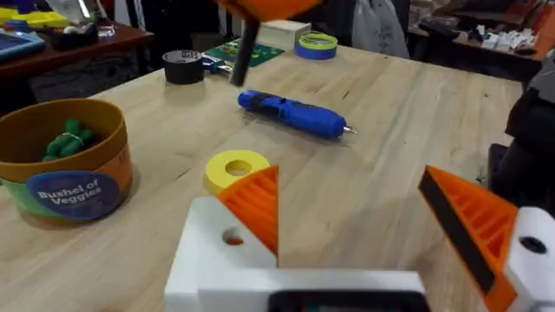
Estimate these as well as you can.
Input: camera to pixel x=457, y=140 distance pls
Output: 0.548 m.
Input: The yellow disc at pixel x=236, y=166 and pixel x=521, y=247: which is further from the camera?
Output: The yellow disc at pixel x=236, y=166.
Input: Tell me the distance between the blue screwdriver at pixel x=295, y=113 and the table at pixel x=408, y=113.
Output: 0.247 m.
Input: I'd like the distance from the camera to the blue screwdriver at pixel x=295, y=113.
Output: 0.534 m.
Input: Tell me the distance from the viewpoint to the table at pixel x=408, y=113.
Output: 0.625 m.
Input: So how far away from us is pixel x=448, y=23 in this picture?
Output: 1.688 m.
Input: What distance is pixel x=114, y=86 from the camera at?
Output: 2.780 m.
